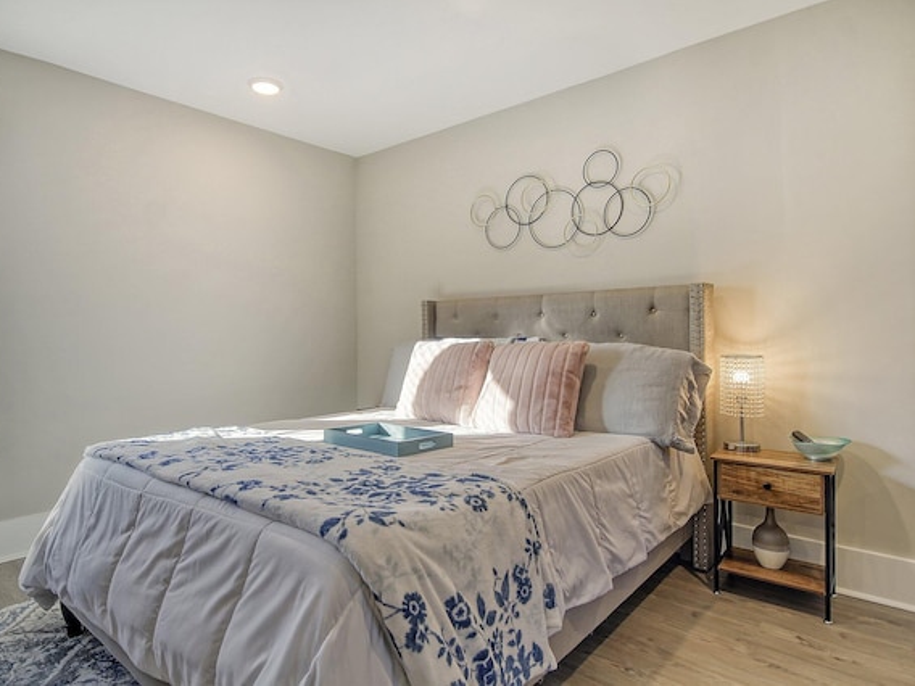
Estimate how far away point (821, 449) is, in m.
2.254
